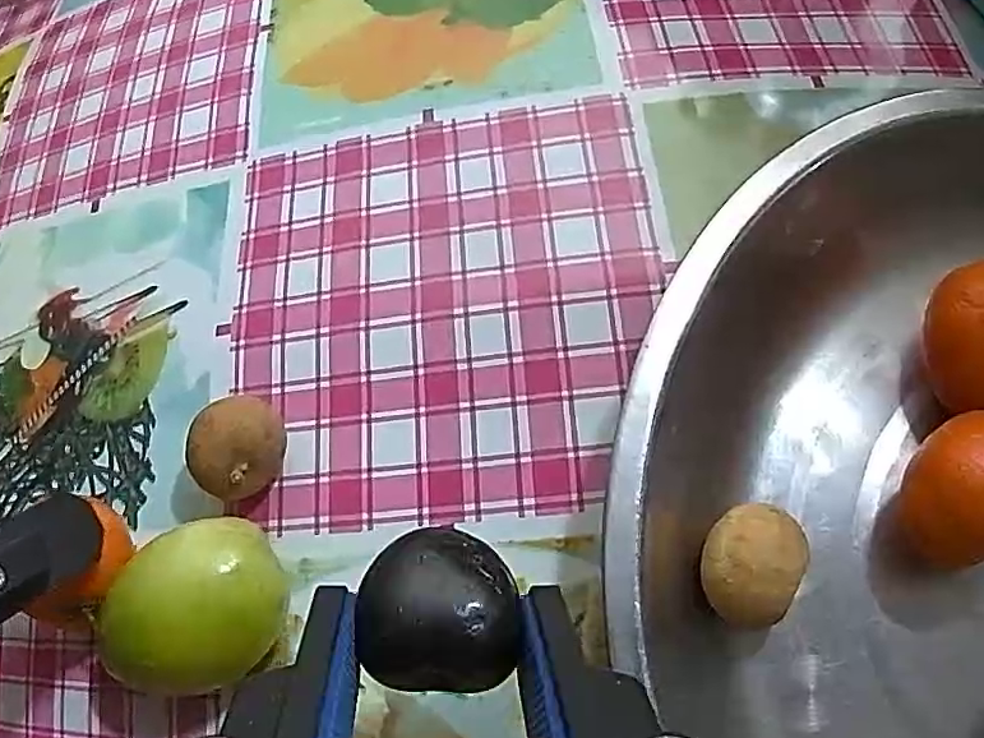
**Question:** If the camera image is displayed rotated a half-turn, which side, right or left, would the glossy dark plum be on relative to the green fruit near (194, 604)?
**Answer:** left

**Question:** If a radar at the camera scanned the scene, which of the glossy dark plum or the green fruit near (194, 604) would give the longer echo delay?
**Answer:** the green fruit

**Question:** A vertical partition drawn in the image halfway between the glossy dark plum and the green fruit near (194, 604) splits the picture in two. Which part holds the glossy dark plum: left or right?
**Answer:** right

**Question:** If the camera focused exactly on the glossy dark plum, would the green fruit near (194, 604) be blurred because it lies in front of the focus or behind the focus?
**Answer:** behind the focus

